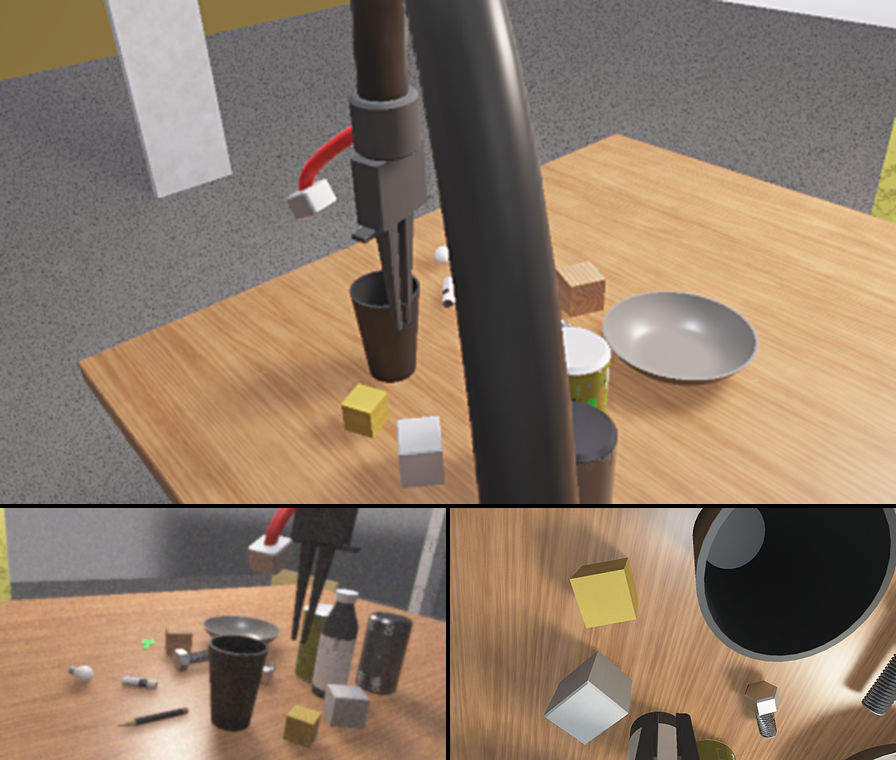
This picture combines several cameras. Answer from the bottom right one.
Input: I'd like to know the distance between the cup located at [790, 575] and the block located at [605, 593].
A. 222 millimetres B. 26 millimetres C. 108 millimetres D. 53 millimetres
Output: C. 108 millimetres
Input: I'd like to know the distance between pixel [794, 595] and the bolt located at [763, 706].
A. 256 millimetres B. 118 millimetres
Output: B. 118 millimetres
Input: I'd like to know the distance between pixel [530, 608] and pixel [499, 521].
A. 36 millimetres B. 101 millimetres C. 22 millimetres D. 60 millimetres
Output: D. 60 millimetres
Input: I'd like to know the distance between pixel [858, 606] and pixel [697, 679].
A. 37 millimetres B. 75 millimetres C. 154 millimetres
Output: C. 154 millimetres
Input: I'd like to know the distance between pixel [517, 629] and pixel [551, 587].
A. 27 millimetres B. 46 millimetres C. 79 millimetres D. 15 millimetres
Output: B. 46 millimetres
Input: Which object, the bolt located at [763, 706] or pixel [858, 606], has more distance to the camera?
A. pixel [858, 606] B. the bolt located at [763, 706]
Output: B. the bolt located at [763, 706]
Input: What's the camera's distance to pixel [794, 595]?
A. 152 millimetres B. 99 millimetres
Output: A. 152 millimetres
